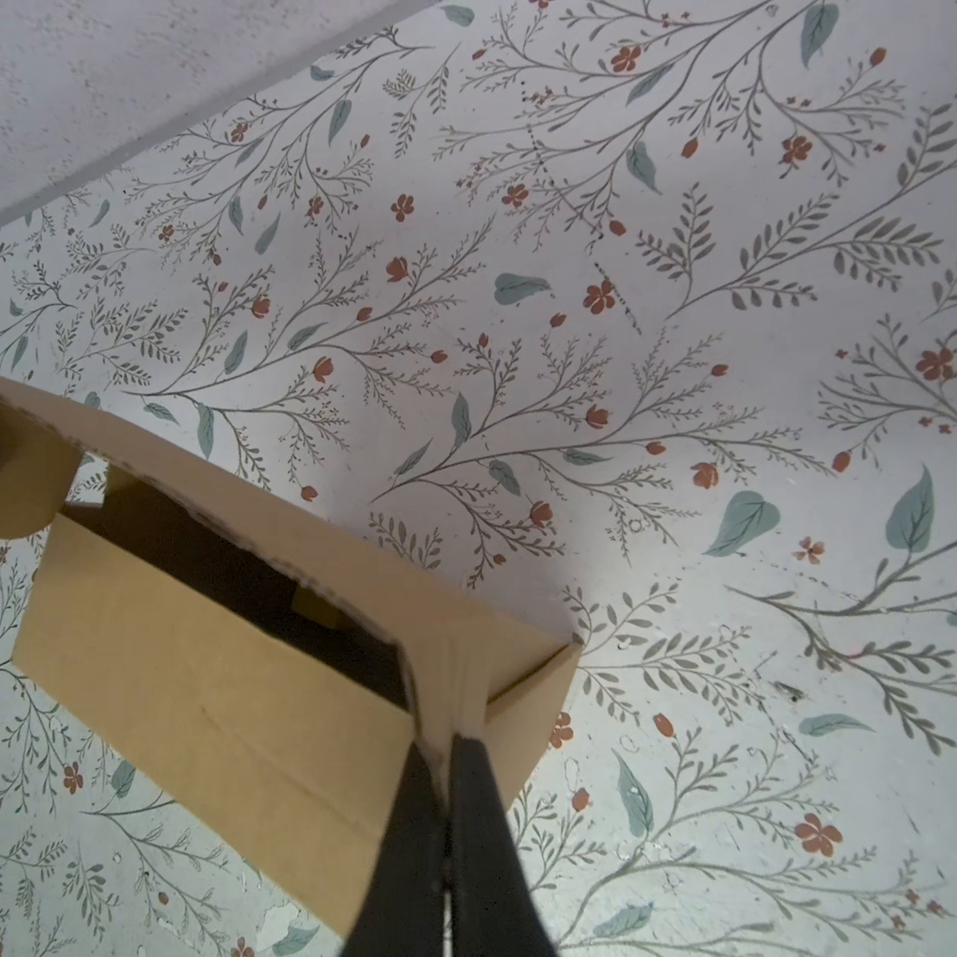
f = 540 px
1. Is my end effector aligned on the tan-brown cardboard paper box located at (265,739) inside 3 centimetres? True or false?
False.
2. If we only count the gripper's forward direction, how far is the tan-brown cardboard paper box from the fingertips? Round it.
Approximately 3 centimetres.
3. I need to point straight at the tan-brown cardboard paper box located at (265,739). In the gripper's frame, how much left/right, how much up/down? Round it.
Left by 5 centimetres and down by 3 centimetres.
